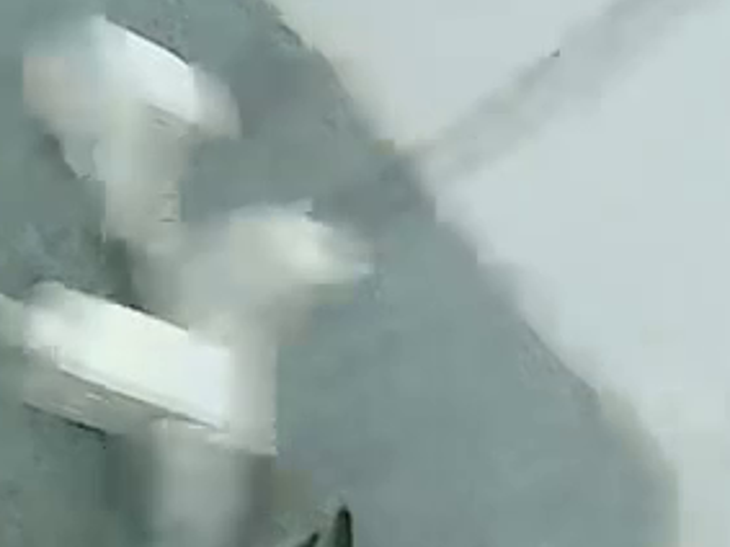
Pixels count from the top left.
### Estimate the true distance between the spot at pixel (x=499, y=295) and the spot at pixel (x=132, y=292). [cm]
31.5 cm

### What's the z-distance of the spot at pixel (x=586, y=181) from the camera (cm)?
57.7 cm

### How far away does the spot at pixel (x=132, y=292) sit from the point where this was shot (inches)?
12.5 in

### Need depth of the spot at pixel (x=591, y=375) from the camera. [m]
0.685 m

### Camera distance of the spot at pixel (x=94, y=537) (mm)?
265 mm

